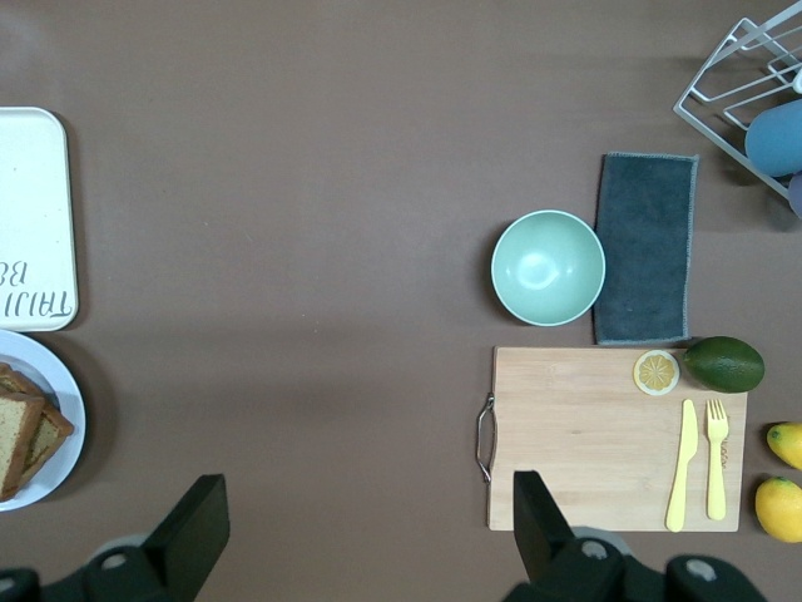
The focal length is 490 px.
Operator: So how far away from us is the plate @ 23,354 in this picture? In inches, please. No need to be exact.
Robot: 22 in
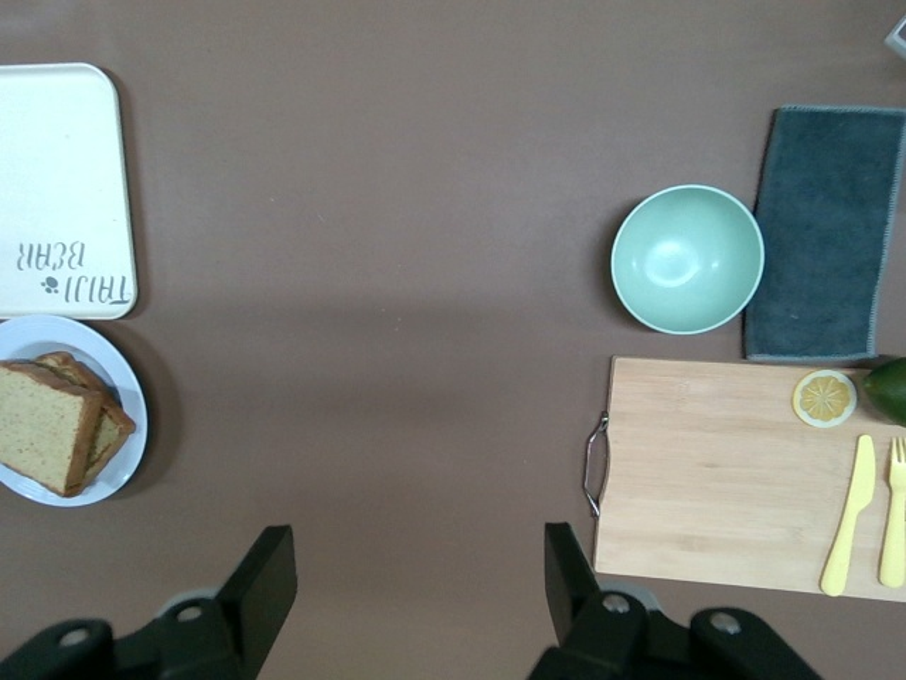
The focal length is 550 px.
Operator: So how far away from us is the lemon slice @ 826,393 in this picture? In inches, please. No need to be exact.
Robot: 21 in
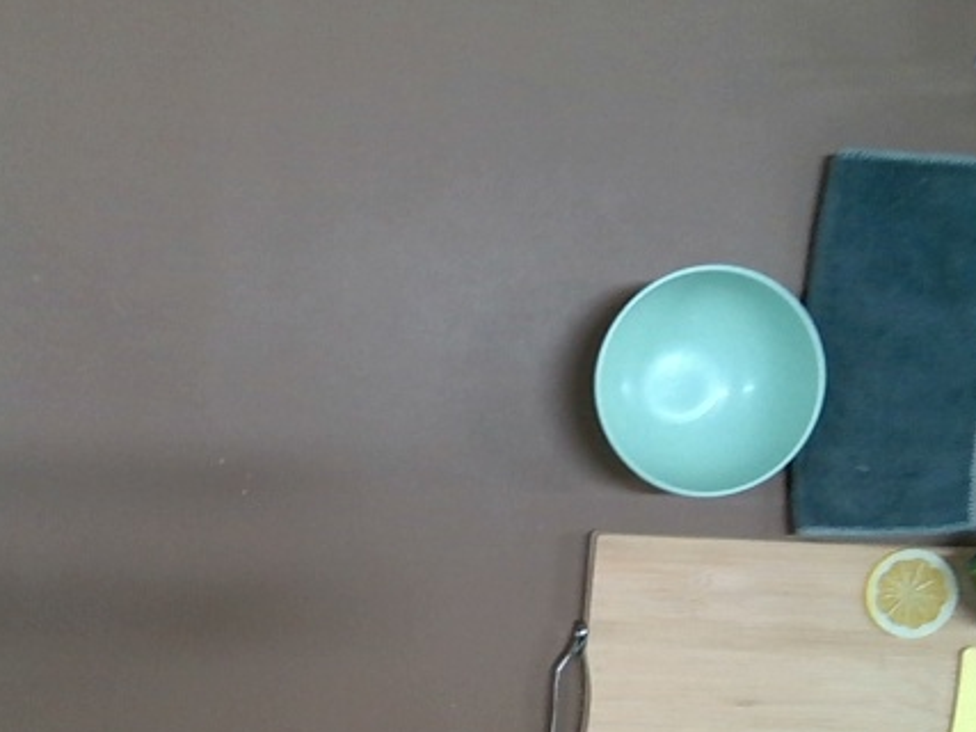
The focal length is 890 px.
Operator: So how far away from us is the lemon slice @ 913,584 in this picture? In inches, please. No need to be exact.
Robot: 22 in
